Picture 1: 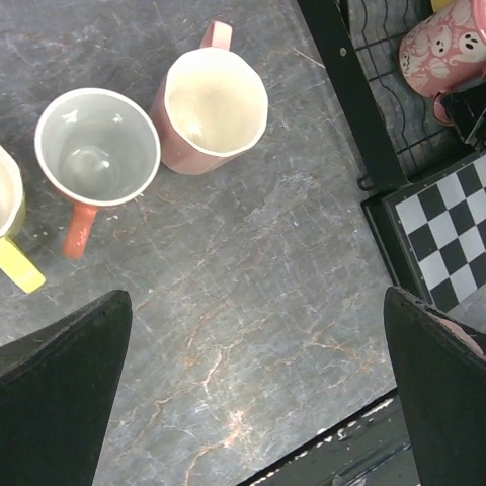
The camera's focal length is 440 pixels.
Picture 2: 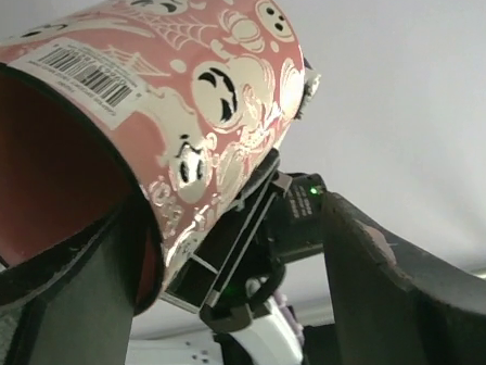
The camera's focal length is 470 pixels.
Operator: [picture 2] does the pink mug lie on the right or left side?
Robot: Left.
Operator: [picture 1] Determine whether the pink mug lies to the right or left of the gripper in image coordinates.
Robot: Right.
